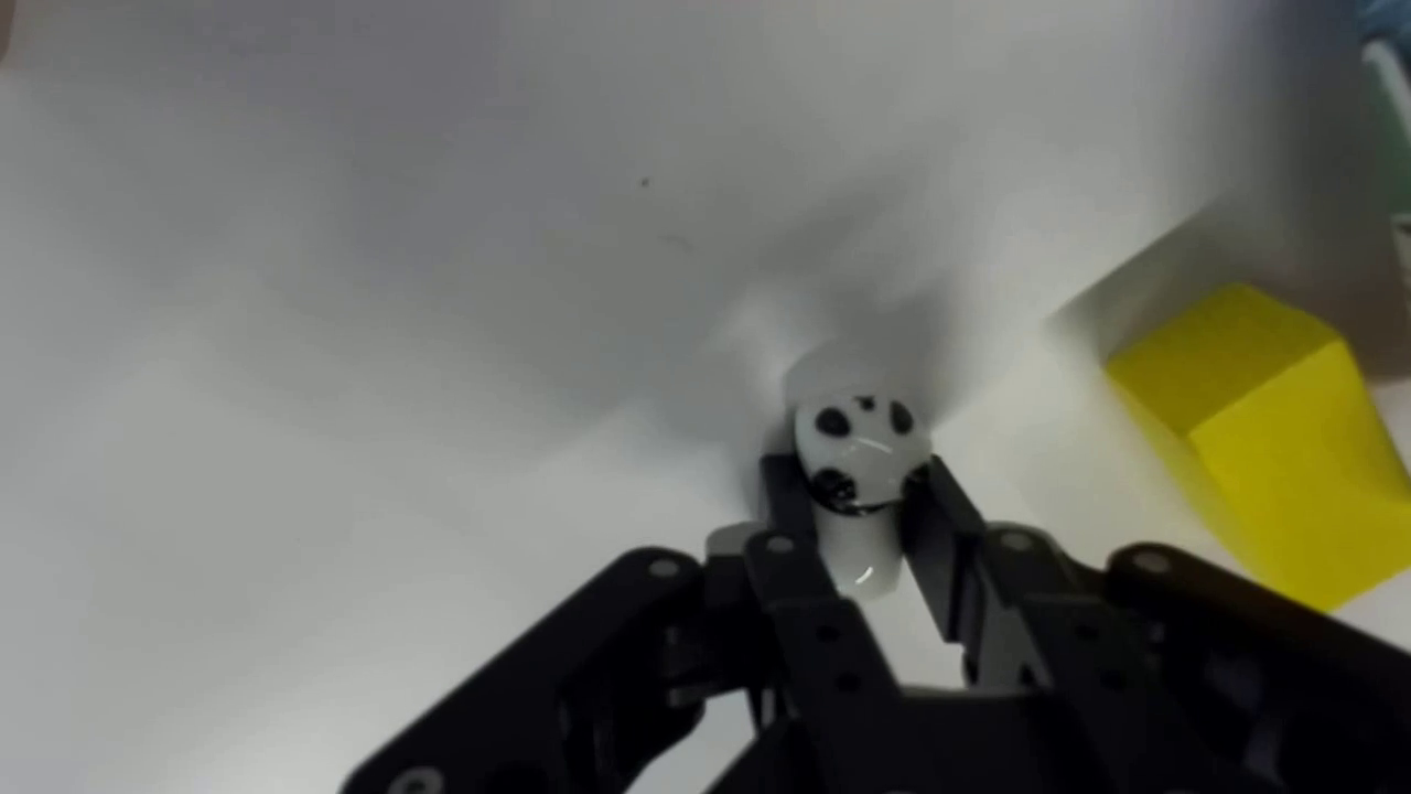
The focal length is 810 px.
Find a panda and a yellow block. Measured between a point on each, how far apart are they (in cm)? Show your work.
Panda: pixel (865, 442), depth: about 15.5 cm
Yellow block: pixel (1279, 442), depth: about 14.6 cm
Gap across the image: about 7.3 cm
Depth gap = 15.5 - 14.6 = 0.9 cm
Straight-line distance = sqrt(gap across the image^2 + depth gap^2) = sqrt(7.3^2 + 0.9^2) = 7.4 cm
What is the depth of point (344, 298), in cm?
14.9
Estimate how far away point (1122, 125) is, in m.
0.144
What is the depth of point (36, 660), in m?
0.185
